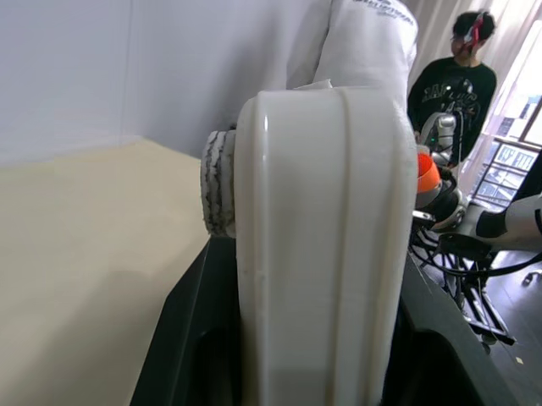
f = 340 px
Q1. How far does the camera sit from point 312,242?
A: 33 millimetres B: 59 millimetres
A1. B: 59 millimetres

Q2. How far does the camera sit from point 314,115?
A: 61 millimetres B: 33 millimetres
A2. A: 61 millimetres

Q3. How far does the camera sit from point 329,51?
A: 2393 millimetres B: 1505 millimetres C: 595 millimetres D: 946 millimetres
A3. D: 946 millimetres

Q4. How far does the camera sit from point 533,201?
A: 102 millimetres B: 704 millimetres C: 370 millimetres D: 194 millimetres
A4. C: 370 millimetres

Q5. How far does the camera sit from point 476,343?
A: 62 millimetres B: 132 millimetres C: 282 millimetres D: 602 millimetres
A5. A: 62 millimetres

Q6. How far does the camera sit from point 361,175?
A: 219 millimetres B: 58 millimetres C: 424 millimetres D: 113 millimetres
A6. B: 58 millimetres

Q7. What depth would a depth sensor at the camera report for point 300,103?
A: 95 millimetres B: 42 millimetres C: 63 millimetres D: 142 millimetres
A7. C: 63 millimetres

